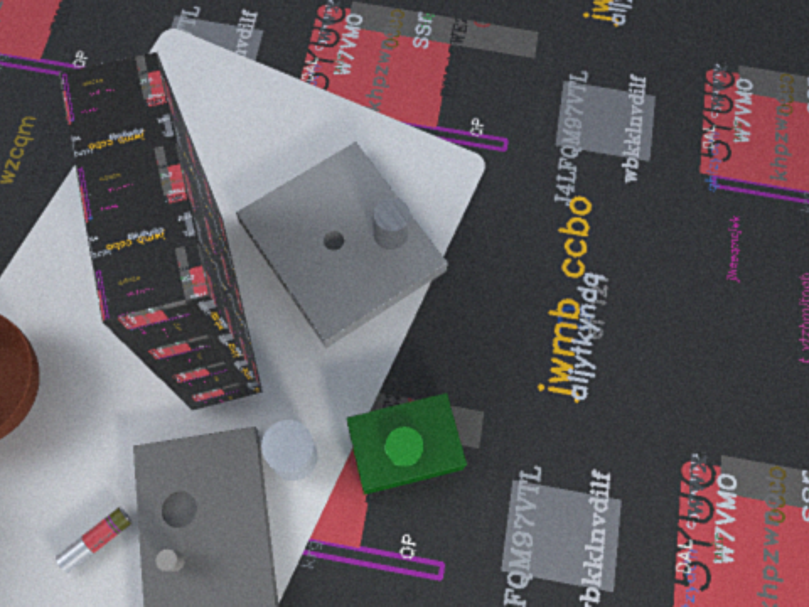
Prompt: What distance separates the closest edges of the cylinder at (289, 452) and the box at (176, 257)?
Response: 0.035 m

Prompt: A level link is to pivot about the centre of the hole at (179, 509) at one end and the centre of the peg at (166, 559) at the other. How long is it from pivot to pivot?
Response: 0.032 m

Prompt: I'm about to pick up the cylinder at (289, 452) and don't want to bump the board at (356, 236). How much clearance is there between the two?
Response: 0.064 m

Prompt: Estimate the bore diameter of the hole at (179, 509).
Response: 0.023 m

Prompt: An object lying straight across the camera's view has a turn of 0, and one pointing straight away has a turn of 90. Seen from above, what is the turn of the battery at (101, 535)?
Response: 40 degrees

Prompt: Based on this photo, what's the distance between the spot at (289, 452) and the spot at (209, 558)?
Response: 0.089 m

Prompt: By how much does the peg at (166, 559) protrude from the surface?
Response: 0.024 m

